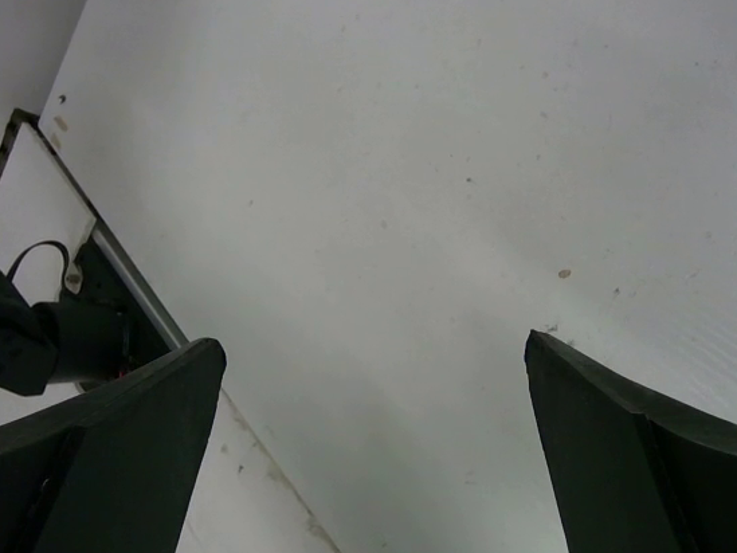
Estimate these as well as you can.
Input: Please report the distance between the lens and point (470, 19). No need to be exact.
Output: Approximately 28 centimeters.
Input: Looking at this photo, what's the depth of point (594, 231)? No need to be exact.
Output: 24 centimeters, roughly.
Input: depth of point (706, 367)
No need to be exact.
Output: It's roughly 21 centimeters from the lens.
Input: From this vantage point, how far off is point (497, 57)? No need to be exact.
Output: It's roughly 27 centimeters from the lens.
Input: Judging by depth only, is point (215, 330) nearer to the viewer than point (636, 525)?
Output: no
Input: Where along the depth axis is point (387, 389), counting from the camera? No need to be exact.
Output: Roughly 30 centimeters from the viewpoint.
